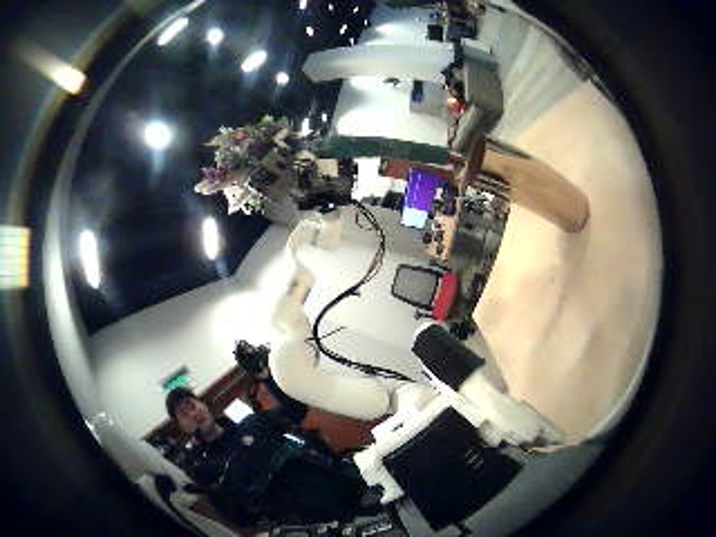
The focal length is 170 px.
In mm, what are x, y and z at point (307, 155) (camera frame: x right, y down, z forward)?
(-88, -209, 284)

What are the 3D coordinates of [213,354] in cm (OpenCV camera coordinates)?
(-131.9, 85.3, 117.4)

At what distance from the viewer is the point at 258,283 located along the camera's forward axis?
2212 mm

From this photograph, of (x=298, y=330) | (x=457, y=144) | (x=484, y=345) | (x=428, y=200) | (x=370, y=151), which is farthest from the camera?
(x=457, y=144)

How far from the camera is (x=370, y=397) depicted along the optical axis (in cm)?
29.6

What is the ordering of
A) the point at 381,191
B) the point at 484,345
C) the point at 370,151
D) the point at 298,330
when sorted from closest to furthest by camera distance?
the point at 370,151
the point at 298,330
the point at 484,345
the point at 381,191

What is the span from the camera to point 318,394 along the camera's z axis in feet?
0.923

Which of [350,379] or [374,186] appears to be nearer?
[350,379]

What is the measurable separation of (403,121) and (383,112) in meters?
0.525

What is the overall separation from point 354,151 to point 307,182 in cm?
10.7

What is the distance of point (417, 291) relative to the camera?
188.5 centimetres

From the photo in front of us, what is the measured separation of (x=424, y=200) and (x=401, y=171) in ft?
7.323

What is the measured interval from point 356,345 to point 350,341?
91 millimetres

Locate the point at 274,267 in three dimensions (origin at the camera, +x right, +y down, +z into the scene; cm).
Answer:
(-116.9, 4.5, 235.8)

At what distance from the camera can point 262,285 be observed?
2188 millimetres

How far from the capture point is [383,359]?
1686mm

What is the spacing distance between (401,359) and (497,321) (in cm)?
156.4

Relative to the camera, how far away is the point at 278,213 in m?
2.617

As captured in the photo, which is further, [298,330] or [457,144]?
[457,144]

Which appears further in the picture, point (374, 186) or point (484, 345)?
point (374, 186)

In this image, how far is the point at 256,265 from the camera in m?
2.400

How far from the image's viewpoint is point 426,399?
0.859ft

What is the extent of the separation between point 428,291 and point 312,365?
178.8 cm
